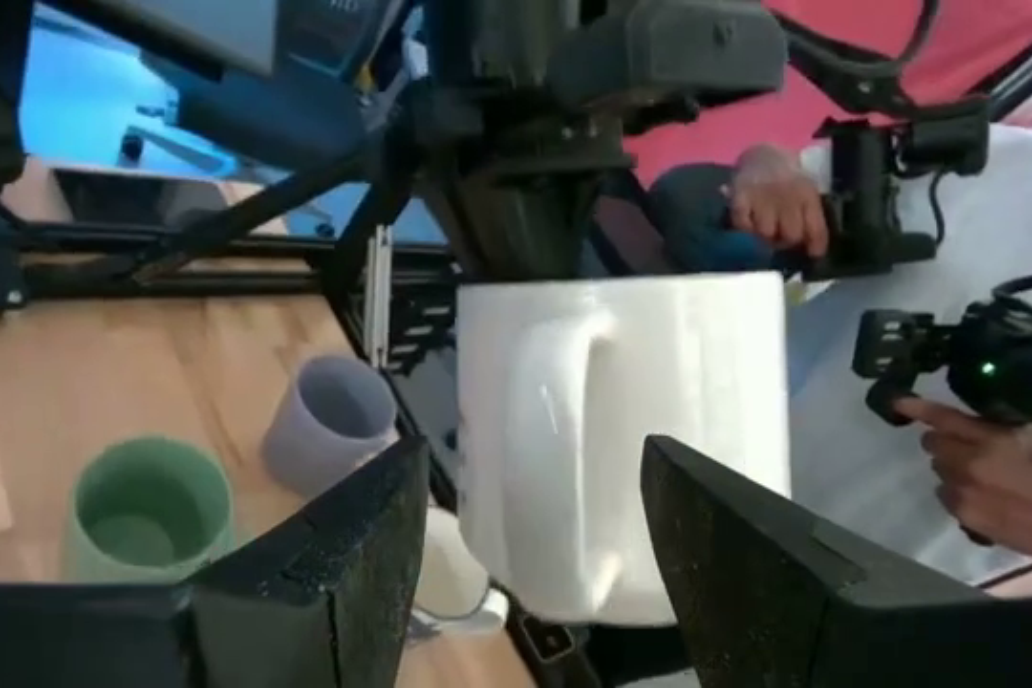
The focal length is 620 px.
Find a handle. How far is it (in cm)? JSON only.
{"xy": [560, 583], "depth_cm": 14.0}
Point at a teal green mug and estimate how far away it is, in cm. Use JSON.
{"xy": [150, 518], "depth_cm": 44.2}
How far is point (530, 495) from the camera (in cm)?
14.1
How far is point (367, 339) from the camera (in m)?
0.693
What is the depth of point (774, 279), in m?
0.169
